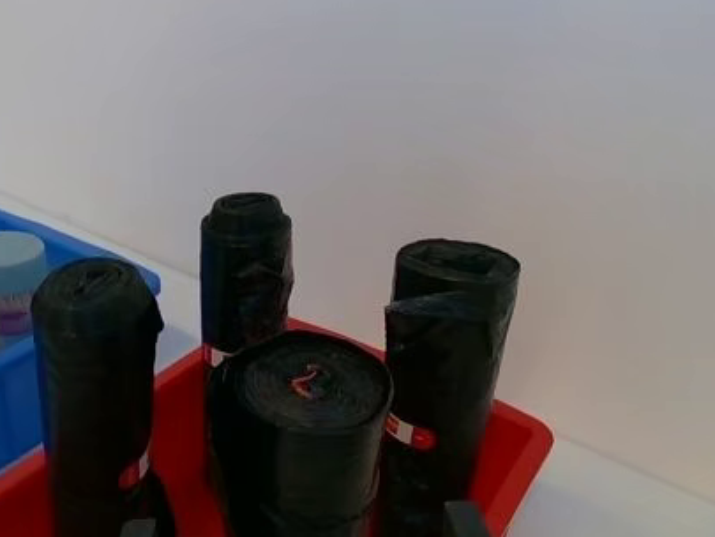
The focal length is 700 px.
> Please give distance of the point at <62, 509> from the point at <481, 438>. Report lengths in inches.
6.7 inches
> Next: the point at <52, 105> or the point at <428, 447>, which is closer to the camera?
The point at <428, 447>
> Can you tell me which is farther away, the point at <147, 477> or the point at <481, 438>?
The point at <481, 438>
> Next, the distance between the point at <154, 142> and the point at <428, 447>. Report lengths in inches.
14.0 inches
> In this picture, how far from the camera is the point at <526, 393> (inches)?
17.6 inches
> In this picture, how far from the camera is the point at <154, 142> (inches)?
21.0 inches
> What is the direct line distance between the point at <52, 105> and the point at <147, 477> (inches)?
17.1 inches
